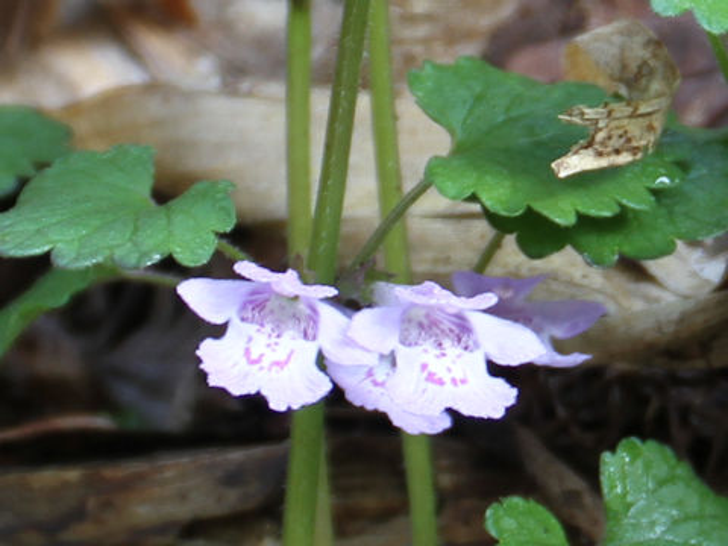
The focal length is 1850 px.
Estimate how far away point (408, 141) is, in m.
0.19
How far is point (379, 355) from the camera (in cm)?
13.8
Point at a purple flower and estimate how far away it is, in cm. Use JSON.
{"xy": [433, 357], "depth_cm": 13.4}
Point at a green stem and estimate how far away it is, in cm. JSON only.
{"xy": [389, 223], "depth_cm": 14.2}
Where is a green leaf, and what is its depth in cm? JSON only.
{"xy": [525, 146], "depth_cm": 14.6}
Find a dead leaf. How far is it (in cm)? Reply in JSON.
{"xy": [624, 78], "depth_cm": 15.5}
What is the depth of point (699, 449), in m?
0.18
